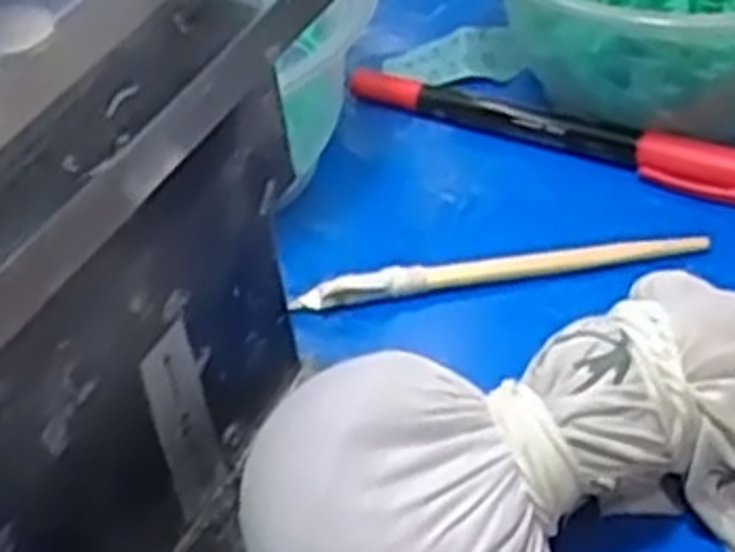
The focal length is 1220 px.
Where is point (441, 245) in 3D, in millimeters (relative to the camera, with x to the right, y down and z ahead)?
(21, -9, 347)

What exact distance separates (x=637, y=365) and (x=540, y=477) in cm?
3.2

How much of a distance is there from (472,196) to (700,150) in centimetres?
6.9

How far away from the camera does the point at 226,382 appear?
10.55 inches

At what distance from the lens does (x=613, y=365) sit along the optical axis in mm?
252

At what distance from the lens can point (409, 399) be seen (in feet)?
0.807

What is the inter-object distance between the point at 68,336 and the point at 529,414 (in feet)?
0.314

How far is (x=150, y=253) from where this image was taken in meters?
0.222

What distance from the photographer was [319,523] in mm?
231

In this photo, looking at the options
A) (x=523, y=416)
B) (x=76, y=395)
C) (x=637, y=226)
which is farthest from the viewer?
(x=637, y=226)

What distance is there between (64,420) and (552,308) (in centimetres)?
15.4

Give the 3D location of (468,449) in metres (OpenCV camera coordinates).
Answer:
(0.020, 0.035, 0.243)

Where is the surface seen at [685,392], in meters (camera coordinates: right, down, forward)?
(0.067, 0.025, 0.252)

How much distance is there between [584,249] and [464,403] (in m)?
0.100

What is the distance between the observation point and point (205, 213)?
238mm

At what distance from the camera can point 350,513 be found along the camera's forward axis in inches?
9.07

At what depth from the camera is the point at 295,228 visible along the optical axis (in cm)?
36.7

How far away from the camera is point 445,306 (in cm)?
33.1

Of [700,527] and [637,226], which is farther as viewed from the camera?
[637,226]

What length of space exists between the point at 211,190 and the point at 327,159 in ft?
0.489

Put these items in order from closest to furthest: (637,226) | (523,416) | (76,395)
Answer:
(76,395)
(523,416)
(637,226)

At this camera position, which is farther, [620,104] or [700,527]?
[620,104]
